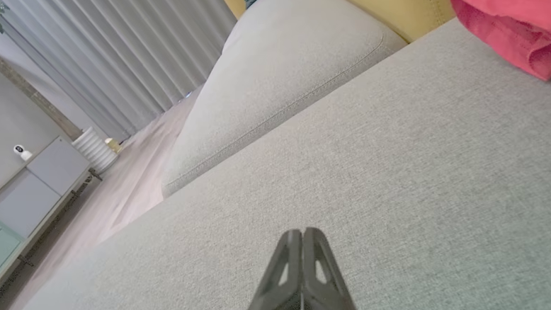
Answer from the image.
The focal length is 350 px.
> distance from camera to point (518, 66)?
23.0 cm
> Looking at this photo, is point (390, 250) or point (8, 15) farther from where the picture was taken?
point (8, 15)
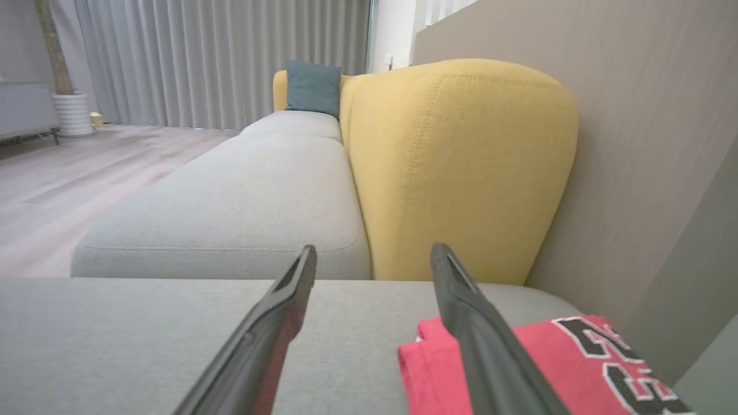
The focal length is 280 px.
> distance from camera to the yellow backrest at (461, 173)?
44.1 cm
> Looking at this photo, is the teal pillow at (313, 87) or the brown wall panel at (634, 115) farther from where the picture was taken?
the teal pillow
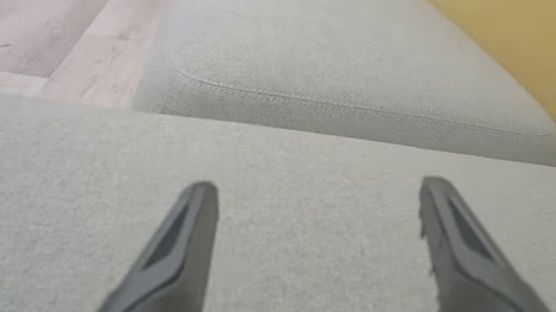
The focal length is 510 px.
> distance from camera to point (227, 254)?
27.7 cm
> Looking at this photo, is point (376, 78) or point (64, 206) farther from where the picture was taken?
point (376, 78)
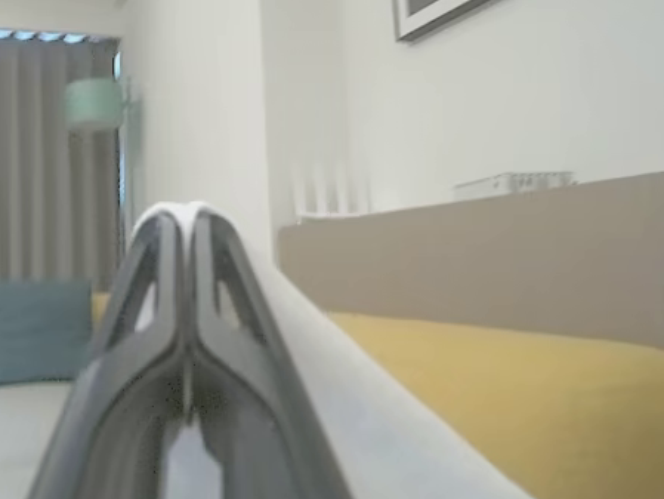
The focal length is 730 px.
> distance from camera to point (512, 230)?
127.6 cm
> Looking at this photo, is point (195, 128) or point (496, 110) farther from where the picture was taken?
point (195, 128)
